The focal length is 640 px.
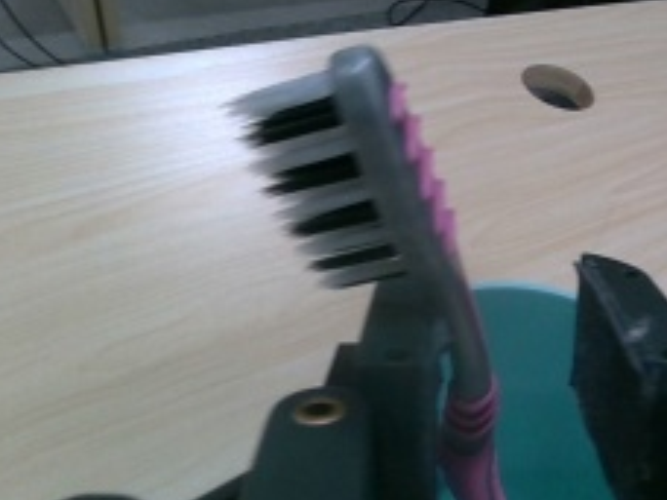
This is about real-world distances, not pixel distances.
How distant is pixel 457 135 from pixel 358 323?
0.465 feet

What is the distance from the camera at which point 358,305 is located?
26.1 centimetres

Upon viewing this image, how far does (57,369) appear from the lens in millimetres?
233

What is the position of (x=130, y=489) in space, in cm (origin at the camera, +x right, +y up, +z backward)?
(-6.1, -7.4, -20.6)

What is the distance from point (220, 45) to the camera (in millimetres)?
1544

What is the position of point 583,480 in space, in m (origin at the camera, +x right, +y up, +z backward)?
(0.072, -0.067, -0.172)

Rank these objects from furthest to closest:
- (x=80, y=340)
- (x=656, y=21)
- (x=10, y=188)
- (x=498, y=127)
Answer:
(x=656, y=21), (x=498, y=127), (x=10, y=188), (x=80, y=340)

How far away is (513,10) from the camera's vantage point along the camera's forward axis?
136.5 centimetres

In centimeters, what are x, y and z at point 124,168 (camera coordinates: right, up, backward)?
(-9.0, 3.6, -30.1)

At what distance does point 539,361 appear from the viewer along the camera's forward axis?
0.158 m

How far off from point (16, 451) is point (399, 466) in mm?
177

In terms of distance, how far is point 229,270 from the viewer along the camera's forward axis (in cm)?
26.8

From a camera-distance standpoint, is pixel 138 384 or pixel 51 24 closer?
pixel 138 384

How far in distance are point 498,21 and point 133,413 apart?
0.357 metres

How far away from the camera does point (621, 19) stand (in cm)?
47.6

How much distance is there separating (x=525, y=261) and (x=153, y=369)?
0.538 ft

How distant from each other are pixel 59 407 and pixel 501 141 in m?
0.247

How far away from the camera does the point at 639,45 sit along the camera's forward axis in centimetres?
45.0

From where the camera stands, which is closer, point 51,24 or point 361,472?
point 361,472

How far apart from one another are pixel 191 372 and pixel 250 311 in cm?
3.3

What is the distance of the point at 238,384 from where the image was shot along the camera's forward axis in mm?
234

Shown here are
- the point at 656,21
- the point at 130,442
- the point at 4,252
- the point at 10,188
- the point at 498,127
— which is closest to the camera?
the point at 130,442
